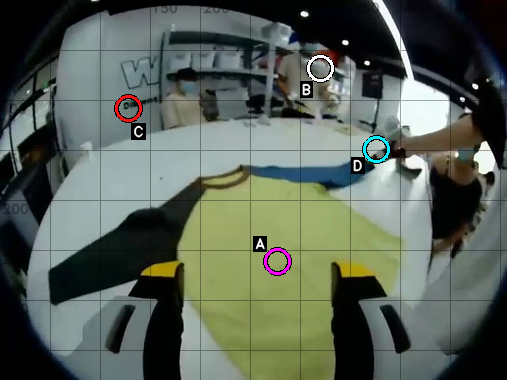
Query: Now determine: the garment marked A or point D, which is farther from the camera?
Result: Point D
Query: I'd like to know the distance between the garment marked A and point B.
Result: 171.5 cm
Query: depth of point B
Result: 122.2 cm
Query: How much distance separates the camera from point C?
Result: 164.5 cm
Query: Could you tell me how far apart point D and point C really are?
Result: 286.0 cm
